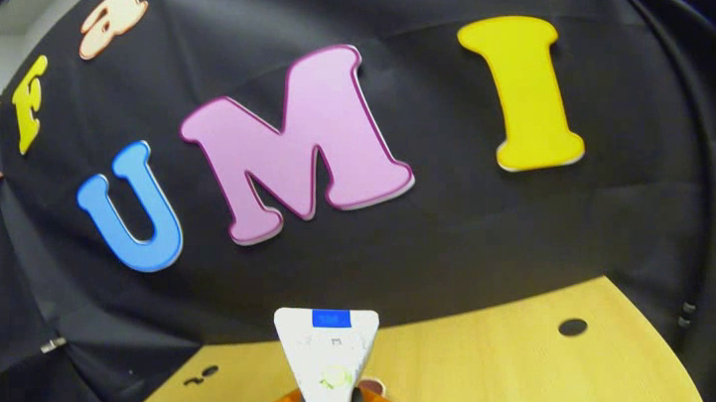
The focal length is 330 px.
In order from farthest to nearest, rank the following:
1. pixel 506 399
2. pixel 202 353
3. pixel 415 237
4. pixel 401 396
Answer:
1. pixel 202 353
2. pixel 415 237
3. pixel 401 396
4. pixel 506 399

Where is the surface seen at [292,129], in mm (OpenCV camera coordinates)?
(-104, -135, 505)

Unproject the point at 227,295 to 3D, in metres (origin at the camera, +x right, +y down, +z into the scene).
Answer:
(-0.299, 0.241, 0.659)

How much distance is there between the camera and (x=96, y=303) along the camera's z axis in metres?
0.67

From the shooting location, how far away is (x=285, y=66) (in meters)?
0.48

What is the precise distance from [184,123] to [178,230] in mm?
253

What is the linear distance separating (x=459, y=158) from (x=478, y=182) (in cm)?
5.5

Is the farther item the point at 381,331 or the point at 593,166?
the point at 381,331

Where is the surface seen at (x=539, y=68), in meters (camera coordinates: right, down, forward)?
(0.299, -0.257, 0.421)

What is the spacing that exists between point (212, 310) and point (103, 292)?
349 millimetres

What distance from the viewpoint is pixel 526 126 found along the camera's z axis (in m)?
0.46

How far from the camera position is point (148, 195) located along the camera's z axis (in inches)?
22.27

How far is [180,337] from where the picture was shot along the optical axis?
761mm

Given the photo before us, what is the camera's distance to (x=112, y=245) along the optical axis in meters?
0.62

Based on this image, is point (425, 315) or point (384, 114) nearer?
point (384, 114)

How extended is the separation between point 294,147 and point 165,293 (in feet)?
1.87

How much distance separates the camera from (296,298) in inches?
25.16

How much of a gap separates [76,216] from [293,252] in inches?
24.11

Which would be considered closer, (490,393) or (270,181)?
(490,393)

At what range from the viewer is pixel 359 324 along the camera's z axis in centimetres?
13.2

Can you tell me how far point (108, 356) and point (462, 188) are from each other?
1.16 metres

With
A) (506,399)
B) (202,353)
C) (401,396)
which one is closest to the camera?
(506,399)

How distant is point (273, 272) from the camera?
2.011ft
